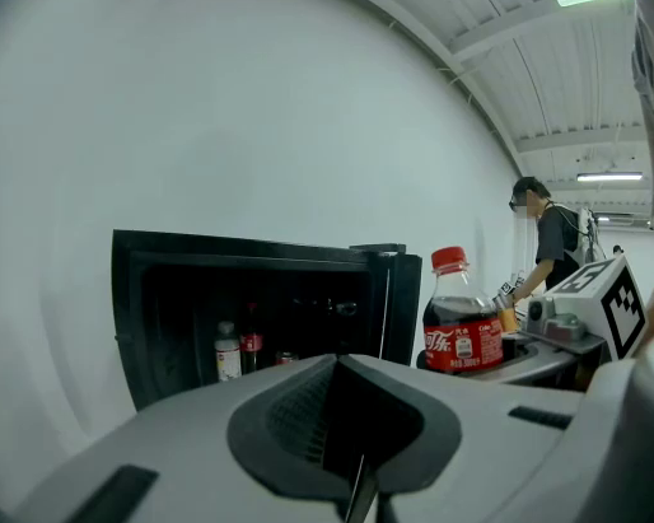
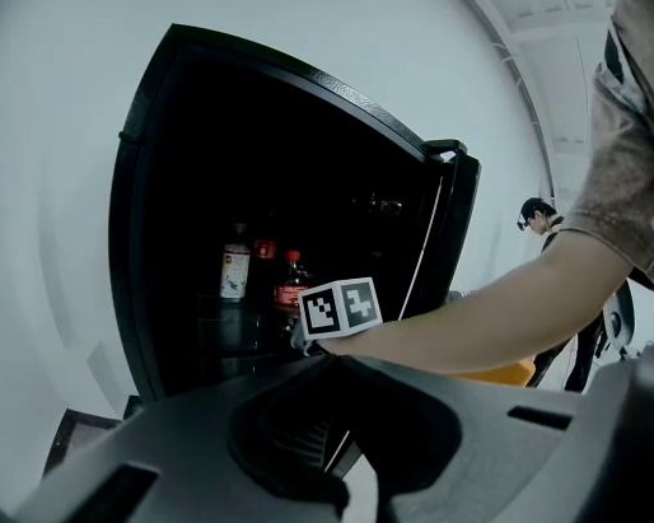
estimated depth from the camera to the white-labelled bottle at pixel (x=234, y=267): 40.6 centimetres
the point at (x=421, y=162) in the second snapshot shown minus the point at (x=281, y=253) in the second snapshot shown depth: -21.9 centimetres
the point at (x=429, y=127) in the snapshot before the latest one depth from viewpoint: 103.9 centimetres
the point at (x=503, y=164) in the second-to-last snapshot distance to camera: 195.8 centimetres
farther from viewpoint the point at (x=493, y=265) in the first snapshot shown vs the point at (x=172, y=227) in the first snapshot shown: the point at (x=493, y=265) in the first snapshot shown
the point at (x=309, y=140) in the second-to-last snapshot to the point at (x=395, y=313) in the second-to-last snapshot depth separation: 36.2 centimetres
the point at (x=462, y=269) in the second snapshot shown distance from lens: 114.3 centimetres
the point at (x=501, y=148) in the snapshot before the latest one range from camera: 198.3 centimetres
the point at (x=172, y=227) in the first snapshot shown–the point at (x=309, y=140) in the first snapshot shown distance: 53.9 centimetres
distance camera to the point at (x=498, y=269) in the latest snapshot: 153.5 centimetres
